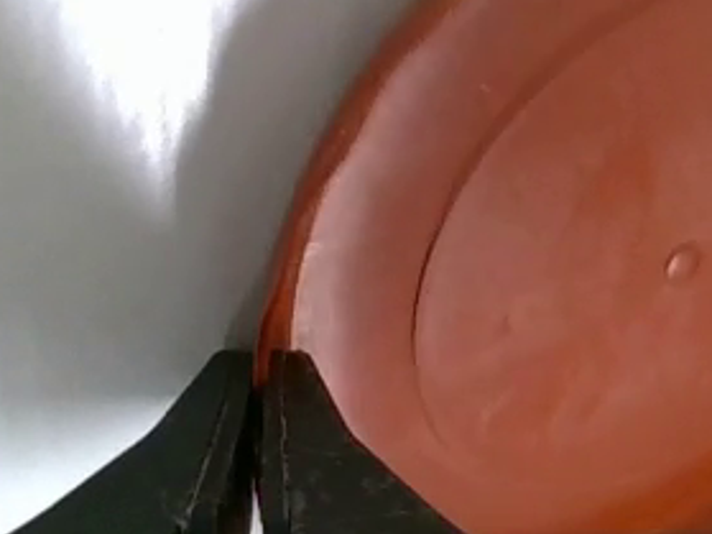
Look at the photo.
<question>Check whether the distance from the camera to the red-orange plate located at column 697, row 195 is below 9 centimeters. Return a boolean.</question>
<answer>false</answer>
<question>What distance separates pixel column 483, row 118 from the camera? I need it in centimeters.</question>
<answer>13.7 centimeters</answer>
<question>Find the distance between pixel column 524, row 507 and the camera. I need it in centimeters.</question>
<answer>18.4 centimeters</answer>
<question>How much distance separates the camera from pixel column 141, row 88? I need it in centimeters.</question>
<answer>12.0 centimeters</answer>
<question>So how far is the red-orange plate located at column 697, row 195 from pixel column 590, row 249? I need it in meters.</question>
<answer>0.020 meters</answer>
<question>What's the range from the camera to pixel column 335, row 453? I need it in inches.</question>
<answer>4.0 inches</answer>
